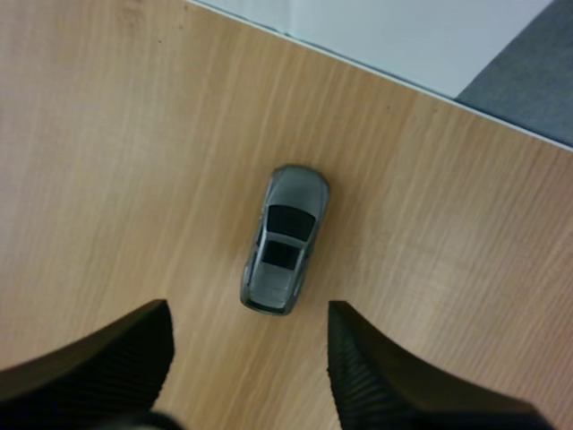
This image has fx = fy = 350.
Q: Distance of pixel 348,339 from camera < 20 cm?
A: Yes
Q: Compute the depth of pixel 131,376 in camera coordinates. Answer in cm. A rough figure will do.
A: Maybe 10 cm.
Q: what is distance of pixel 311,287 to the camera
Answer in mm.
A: Roughly 165 mm.
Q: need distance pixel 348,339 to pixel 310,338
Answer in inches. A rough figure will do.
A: 3 in
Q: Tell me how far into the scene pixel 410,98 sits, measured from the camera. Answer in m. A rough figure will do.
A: Depth: 0.15 m.
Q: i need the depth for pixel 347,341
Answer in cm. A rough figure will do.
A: About 9 cm from the camera.
